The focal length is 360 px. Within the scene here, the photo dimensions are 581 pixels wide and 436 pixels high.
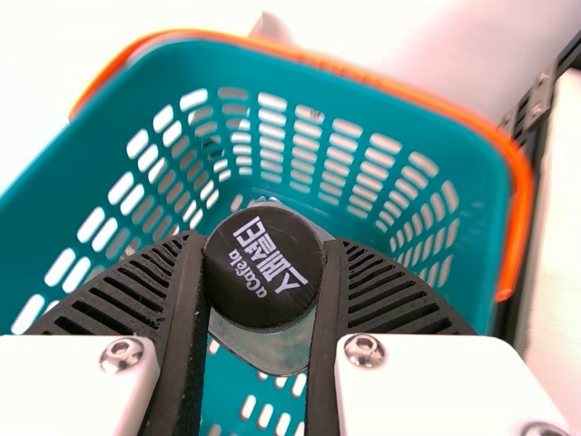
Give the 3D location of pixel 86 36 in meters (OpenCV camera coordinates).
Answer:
(-0.294, -0.253, 0.505)

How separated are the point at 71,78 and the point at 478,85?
0.596 m

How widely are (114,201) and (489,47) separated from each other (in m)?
0.523

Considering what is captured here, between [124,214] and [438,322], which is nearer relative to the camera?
[438,322]

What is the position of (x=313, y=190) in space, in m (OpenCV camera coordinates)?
(0.025, -0.024, 0.382)

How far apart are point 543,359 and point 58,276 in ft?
1.047

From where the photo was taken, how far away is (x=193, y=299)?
0.090 metres

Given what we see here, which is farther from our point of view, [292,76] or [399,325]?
[292,76]

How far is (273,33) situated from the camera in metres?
0.617

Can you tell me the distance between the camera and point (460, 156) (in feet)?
0.799

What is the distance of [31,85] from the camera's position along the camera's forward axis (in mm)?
467

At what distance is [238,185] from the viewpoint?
0.412m

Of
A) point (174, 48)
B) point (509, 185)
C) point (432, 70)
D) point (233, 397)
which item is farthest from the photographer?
point (432, 70)

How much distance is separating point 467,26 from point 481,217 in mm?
397

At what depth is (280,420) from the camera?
0.324 meters

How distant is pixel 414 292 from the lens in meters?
0.091

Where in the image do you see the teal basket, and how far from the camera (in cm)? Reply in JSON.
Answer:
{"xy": [408, 123], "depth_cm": 25.9}

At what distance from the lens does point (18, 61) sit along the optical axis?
48.4 centimetres
